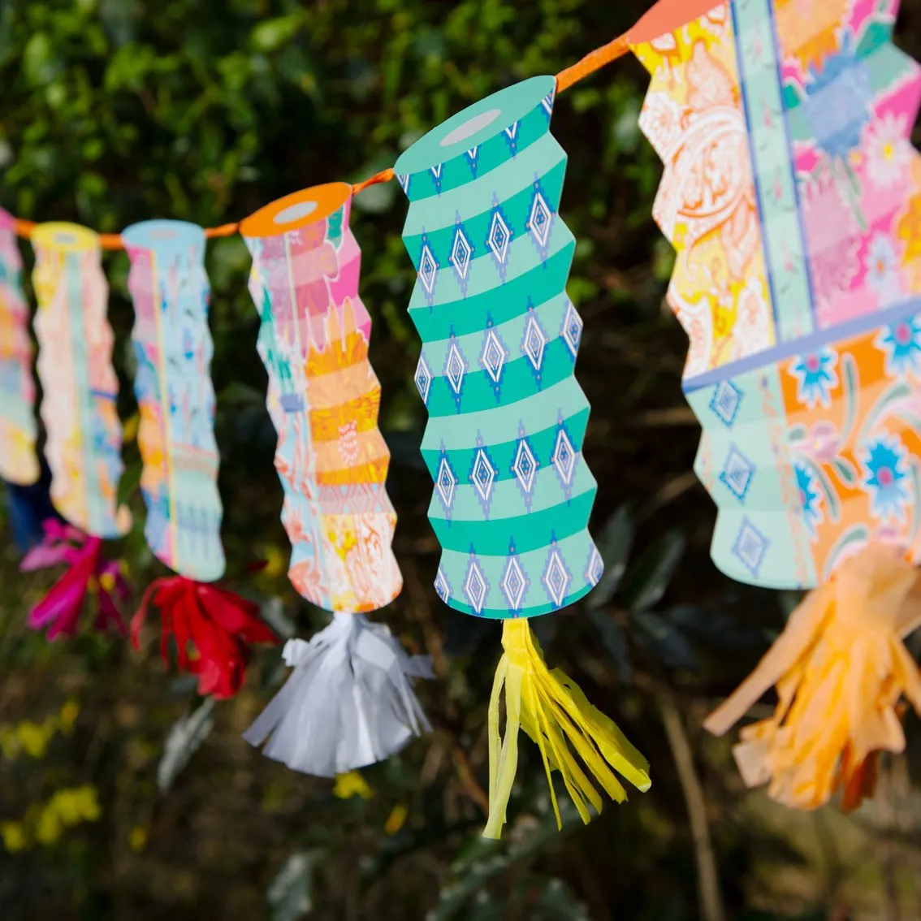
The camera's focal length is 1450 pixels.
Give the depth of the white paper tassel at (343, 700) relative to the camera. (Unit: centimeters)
69.8 centimeters, roughly.
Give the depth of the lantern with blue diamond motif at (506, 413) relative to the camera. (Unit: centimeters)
61.9 centimeters, roughly.
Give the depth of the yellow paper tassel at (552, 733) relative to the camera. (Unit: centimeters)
61.5 centimeters, roughly.
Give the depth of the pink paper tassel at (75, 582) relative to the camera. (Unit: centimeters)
86.0 centimeters, roughly.
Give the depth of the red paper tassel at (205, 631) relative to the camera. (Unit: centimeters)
77.6 centimeters, roughly.
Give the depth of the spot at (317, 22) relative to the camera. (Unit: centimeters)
106.7 centimeters, roughly.
